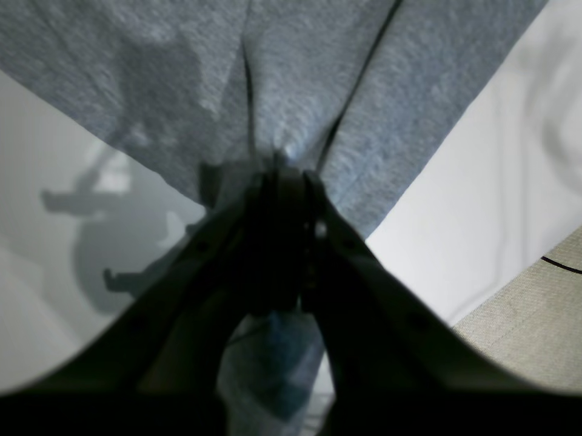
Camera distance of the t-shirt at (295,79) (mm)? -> 158 mm
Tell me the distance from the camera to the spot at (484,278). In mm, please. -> 262 mm
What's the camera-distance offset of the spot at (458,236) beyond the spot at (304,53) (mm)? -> 88 mm
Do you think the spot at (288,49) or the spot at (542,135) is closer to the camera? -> the spot at (288,49)
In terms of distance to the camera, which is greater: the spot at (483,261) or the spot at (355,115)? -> the spot at (483,261)
